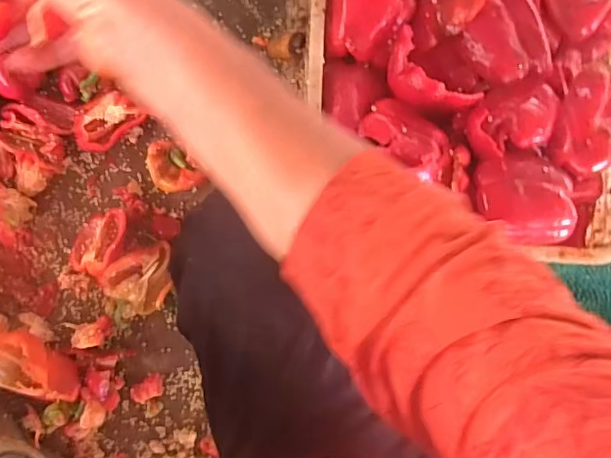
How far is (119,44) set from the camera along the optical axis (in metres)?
0.27

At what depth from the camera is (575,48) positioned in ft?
2.00

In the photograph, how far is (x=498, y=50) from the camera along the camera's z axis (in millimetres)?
570

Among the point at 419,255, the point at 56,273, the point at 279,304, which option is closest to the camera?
the point at 419,255

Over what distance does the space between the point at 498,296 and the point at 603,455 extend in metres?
0.07

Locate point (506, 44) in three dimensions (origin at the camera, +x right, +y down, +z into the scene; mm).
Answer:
(203, -190, 564)

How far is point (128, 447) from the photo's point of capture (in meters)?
0.73

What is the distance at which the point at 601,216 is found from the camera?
24.69 inches

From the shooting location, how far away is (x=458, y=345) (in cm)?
23.2

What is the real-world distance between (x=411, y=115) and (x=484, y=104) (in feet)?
0.24

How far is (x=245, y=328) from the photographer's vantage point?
0.33m

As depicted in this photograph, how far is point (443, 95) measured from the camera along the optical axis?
1.804ft

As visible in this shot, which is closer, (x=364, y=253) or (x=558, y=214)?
(x=364, y=253)

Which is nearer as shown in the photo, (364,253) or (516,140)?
(364,253)

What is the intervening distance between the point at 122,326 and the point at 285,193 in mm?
554

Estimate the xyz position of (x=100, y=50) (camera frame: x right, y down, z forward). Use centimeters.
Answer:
(-11.5, -9.9, 27.9)

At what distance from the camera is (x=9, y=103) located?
73.7 centimetres

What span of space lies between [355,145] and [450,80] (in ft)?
1.21

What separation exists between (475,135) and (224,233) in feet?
1.13

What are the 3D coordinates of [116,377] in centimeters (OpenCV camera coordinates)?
(-27.8, 21.7, 72.9)

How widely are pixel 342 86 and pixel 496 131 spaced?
0.546 ft

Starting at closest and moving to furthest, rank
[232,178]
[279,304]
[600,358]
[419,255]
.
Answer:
[600,358]
[419,255]
[232,178]
[279,304]

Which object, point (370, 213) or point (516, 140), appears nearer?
point (370, 213)
